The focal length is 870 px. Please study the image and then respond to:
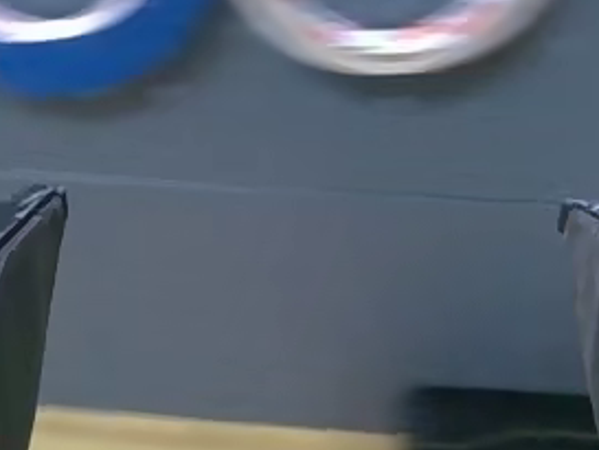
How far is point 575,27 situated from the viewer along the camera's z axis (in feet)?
0.86

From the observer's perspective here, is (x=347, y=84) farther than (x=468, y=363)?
No

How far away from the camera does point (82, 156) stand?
302mm

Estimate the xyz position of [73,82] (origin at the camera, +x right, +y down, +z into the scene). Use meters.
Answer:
(-0.071, -0.045, 0.266)

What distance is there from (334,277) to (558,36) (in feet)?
0.39

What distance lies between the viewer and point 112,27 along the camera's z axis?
10.05 inches

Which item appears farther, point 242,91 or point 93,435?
point 93,435

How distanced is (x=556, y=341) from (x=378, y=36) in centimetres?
15.4

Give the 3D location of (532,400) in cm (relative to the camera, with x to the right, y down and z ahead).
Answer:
(9.3, 7.0, 36.3)

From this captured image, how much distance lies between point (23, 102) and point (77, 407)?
15.5 cm

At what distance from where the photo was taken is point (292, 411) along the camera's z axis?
37.9 cm

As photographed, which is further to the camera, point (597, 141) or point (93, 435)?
point (93, 435)

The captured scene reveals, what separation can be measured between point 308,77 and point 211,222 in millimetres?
70

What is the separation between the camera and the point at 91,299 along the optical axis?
0.34m

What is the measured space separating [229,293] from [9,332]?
0.24 meters

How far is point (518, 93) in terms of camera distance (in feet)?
0.91

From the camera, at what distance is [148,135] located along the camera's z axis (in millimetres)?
294

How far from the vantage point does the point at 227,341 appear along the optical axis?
1.163 ft

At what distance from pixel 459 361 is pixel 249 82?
0.15 m

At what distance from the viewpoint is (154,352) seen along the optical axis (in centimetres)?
36.1

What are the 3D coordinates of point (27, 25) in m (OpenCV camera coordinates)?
(-0.083, -0.061, 0.258)
